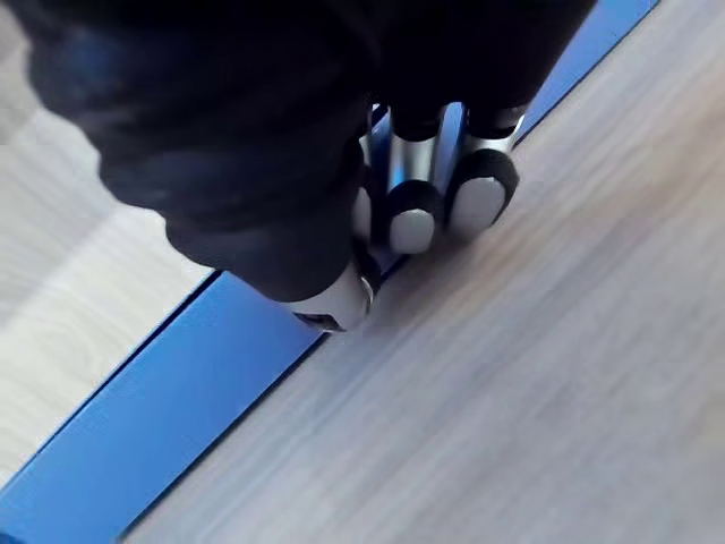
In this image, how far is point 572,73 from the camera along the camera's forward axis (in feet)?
0.45

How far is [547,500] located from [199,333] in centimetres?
11.6

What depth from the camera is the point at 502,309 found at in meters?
0.10

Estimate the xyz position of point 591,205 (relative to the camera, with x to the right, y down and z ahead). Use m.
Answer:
(0.070, -0.024, 0.100)

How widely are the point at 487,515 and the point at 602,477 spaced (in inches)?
0.92

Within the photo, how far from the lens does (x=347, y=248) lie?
8.1 cm

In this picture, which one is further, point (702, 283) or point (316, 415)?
point (316, 415)

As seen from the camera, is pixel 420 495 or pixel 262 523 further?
pixel 262 523

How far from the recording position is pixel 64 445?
139 mm

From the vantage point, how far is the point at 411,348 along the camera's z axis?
0.11 m

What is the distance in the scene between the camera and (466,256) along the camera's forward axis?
0.12 meters

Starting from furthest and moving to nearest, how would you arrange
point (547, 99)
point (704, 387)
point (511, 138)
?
point (547, 99)
point (511, 138)
point (704, 387)

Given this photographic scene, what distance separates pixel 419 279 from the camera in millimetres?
128

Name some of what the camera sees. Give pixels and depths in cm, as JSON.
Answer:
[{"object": "wooden board", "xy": [534, 374], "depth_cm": 8.2}, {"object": "blue folder", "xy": [170, 414], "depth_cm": 13.5}]

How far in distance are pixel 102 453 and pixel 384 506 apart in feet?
0.41

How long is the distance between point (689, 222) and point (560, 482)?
0.07 meters

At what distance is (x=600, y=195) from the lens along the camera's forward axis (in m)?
0.10

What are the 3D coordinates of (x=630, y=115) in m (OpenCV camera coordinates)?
(0.091, -0.056, 0.111)
